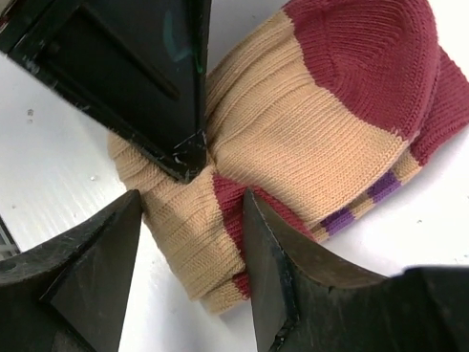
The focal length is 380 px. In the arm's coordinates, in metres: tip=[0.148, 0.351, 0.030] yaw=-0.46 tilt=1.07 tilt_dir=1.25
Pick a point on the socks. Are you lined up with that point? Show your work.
Socks: pixel (320, 109)
Where the gripper would land if it went straight down: (190, 201)
Error right in the picture ≈ 0.051 m
Error up in the picture ≈ 0.032 m
Picture right, in the arm's axes = (cos(yaw), sin(yaw)) = (cos(-0.46), sin(-0.46)) = (0.896, -0.444)
Picture up, in the arm's axes = (-sin(yaw), cos(yaw)) = (0.444, 0.896)
Move = error right * picture right + error up * picture up = 0.051 * (0.896, -0.444) + 0.032 * (0.444, 0.896) = (0.060, 0.006) m
Goal = tip + move = (0.148, 0.351) + (0.060, 0.006) = (0.208, 0.357) m
Length of the move = sqrt(0.060^2 + 0.006^2) = 0.060 m
Lined up (within 0.02 m)? 0.060 >= 0.02, so no
